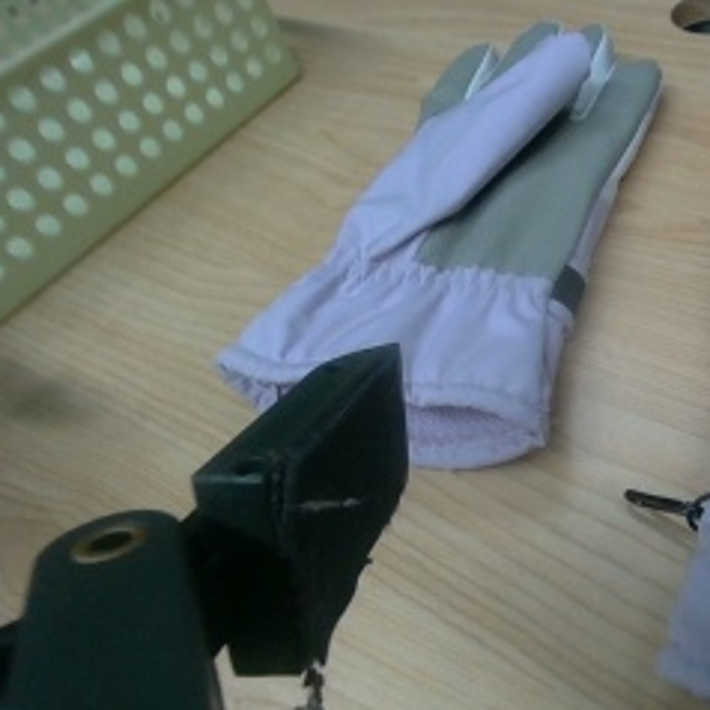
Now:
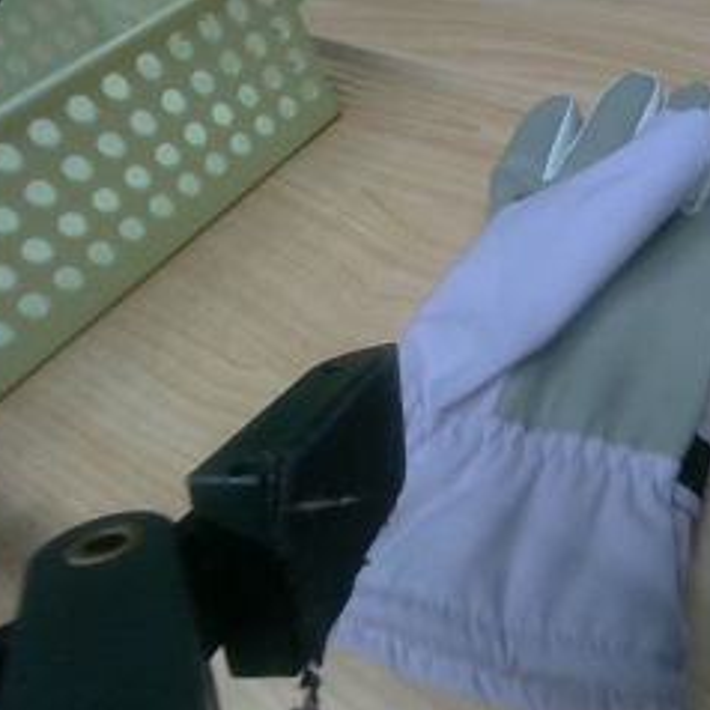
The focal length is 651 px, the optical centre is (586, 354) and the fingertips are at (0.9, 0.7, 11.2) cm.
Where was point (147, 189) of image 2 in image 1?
[138, 132]
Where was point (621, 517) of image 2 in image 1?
[505, 316]
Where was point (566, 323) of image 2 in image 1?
[472, 196]
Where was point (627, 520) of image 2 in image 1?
[509, 318]
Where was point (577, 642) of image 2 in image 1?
[463, 384]
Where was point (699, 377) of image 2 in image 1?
[572, 227]
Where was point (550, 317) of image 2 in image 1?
[458, 190]
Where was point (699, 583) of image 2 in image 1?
[572, 375]
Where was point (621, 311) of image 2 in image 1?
[517, 187]
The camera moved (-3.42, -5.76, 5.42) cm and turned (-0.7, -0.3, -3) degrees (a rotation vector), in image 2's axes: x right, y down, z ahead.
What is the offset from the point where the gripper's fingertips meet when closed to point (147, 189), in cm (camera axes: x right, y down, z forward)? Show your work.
Same point in image 1: (138, 132)
Lens distortion: small
Corrected for the turn = (138, 132) rotated by (0.7, 0.3, 3) degrees = (153, 101)
Disparity in y = 101 − 189 = -88 px
Pixels from centre = 101 − 354 = -253 px
Depth = (focal length × move down − pixels from centre × move ahead) ÷ disparity = (651 × (-5.76) − (-253) × 5.42) ÷ (-88) = (-3749.76 − (-1371.26)) ÷ (-88) = -2378.5 ÷ (-88) = 27.0 cm
Right of the camera ≈ -18.4 cm
Down from the camera ≈ -6.9 cm
From the fingertips = (right, down, depth) − fingertips = (-18.4, -6.9, 27.0) − (0.9, 0.7, 11.2) = (-19.3, -7.6, 15.8) cm
If I closed now, would that point be between the fingertips? no
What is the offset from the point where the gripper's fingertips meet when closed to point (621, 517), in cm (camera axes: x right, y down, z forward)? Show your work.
Same point in image 1: (505, 316)
Lens distortion: small
Corrected for the turn = (505, 316) rotated by (0.7, 0.3, 3) degrees = (511, 304)
Disparity in y = 304 − 517 = -213 px
Pixels from centre = 304 − 354 = -50 px
Depth = (focal length × move down − pixels from centre × move ahead) ÷ disparity = (651 × (-5.76) − (-50) × 5.42) ÷ (-213) = (-3749.76 − (-271)) ÷ (-213) = -3478.76 ÷ (-213) = 16.3 cm
Right of the camera = (x − centre x) × depth ÷ focal length = (621 − 586) × 16.3 ÷ 651 = 0.9 cm
Down from the camera = (y − centre y) × depth ÷ focal length = (517 − 354) × 16.3 ÷ 651 = 4.1 cm
From the fingertips = (right, down, depth) − fingertips = (0.9, 4.1, 16.3) − (0.9, 0.7, 11.2) = (0.0, 3.4, 5.1) cm
If I closed now, would that point be between the fingertips? no
